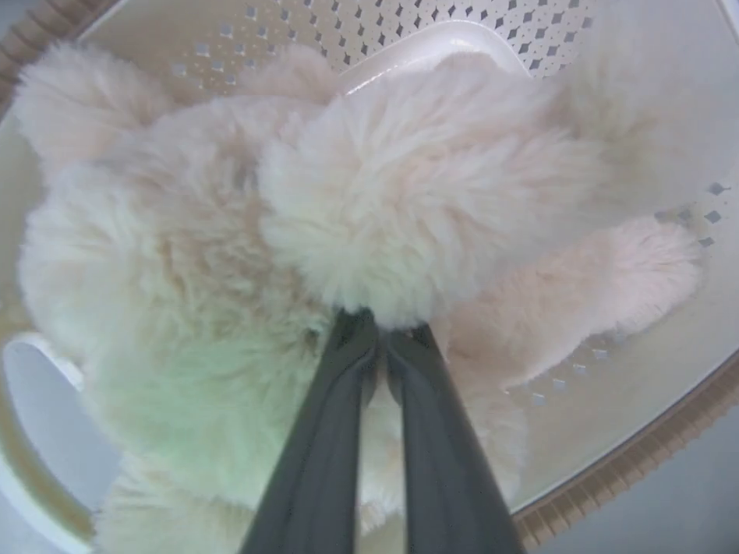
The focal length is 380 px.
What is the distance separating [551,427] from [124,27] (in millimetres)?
223

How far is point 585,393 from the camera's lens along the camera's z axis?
0.168 metres

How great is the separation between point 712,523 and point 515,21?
450 mm

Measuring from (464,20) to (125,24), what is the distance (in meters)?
0.187

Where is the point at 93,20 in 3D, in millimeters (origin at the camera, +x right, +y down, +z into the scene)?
(-85, -79, 116)

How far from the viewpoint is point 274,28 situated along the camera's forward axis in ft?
0.546

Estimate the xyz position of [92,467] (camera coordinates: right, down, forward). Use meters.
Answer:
(-0.214, 0.148, 0.303)

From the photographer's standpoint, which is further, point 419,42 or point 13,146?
point 419,42

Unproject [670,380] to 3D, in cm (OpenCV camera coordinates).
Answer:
(12.3, 4.3, 14.7)

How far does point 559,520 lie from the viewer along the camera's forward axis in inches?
5.33

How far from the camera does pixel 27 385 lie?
0.970ft

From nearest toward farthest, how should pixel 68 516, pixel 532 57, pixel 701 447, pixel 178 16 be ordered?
pixel 68 516
pixel 178 16
pixel 532 57
pixel 701 447

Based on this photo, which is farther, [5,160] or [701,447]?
[701,447]

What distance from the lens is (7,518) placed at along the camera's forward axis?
30.2cm

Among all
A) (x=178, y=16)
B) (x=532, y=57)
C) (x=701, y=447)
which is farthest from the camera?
(x=701, y=447)

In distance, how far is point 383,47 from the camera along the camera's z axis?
0.746ft

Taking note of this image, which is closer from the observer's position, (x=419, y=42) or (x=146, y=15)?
(x=146, y=15)

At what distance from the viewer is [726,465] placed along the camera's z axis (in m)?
0.308

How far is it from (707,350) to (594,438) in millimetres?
60

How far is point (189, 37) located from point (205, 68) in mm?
22

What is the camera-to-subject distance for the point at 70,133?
0.372 feet

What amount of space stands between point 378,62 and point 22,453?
24.7cm

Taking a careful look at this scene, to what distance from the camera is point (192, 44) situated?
15.0 cm
